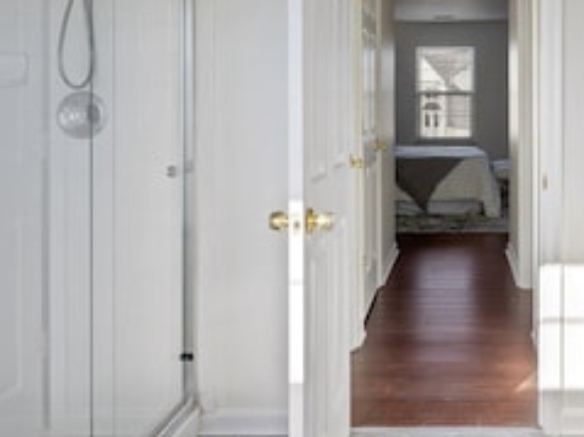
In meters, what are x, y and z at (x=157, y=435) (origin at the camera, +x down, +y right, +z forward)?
(0.70, -0.40, 2.55)

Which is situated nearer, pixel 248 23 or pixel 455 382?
pixel 248 23

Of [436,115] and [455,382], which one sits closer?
[455,382]

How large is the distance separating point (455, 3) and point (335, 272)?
18.9ft

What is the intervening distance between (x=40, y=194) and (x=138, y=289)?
0.52 metres

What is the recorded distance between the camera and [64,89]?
2136 millimetres

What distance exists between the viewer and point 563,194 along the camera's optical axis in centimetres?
224

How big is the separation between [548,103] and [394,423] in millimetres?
1362

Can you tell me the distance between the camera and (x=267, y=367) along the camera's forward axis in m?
2.68

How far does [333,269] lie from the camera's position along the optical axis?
2.22 metres

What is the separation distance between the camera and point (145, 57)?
93.4 inches

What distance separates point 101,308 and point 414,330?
1.82 metres

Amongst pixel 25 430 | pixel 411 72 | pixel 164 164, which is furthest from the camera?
pixel 411 72

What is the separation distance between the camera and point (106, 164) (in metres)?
2.28

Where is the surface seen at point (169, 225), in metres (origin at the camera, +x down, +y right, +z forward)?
(0.01, -0.40, 2.57)

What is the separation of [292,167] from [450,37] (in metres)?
7.79

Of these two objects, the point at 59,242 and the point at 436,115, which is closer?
the point at 59,242

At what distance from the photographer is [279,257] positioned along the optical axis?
2.58 m

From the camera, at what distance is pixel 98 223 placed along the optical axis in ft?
7.47

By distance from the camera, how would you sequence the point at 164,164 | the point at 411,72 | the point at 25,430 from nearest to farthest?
the point at 25,430 → the point at 164,164 → the point at 411,72

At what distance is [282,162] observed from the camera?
2514 mm

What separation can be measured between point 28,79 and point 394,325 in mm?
2357

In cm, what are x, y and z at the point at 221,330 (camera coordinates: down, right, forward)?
(40, -23, 270)
